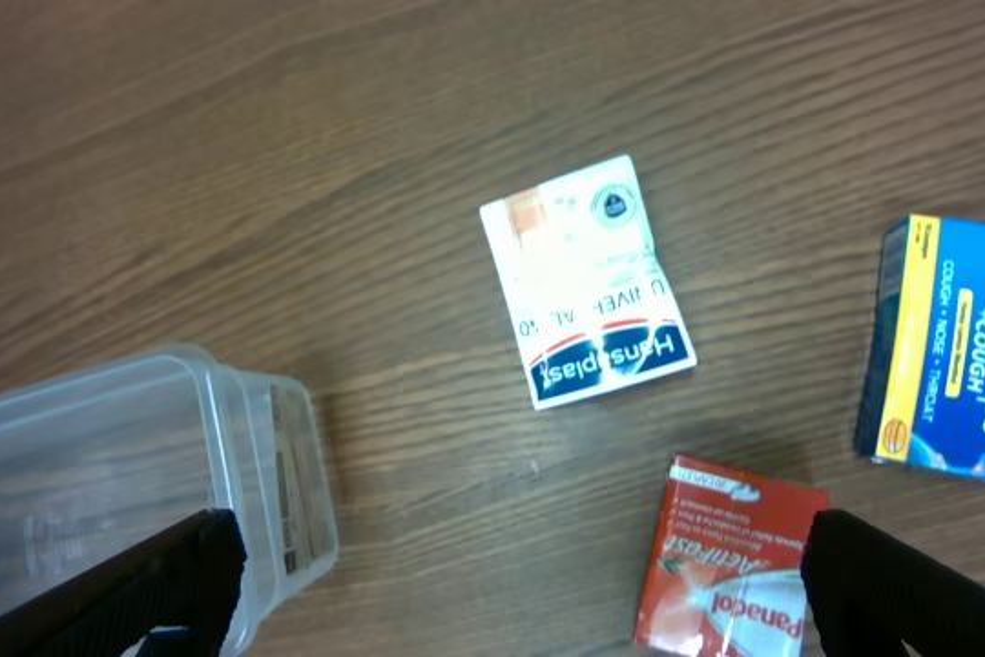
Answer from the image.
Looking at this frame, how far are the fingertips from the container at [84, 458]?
About 15.4 inches.
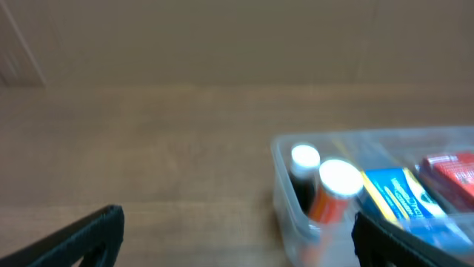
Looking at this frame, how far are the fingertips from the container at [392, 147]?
About 12.1 inches.
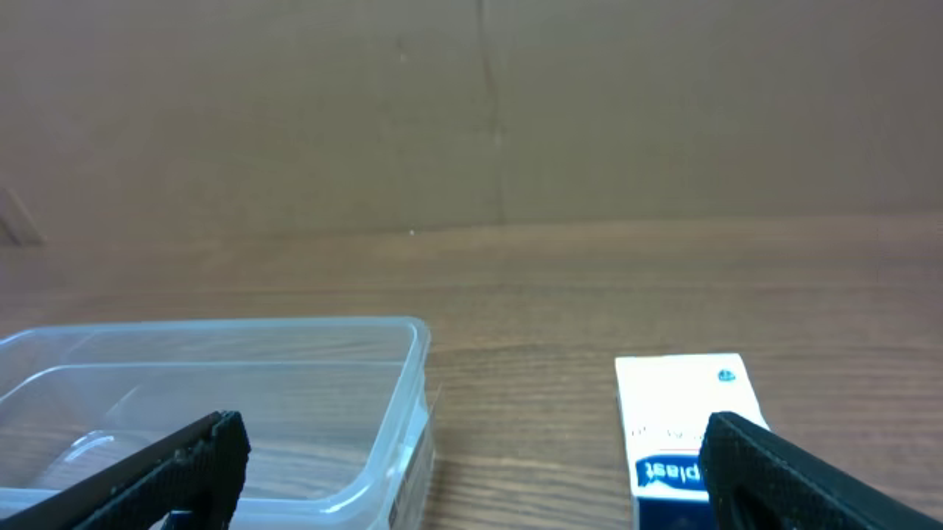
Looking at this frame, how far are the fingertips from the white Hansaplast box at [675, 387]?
About 9.6 inches.
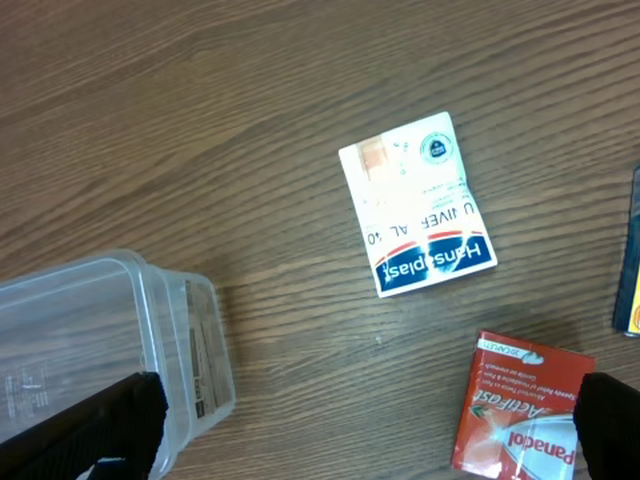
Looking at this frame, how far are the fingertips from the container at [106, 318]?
About 13.6 inches.
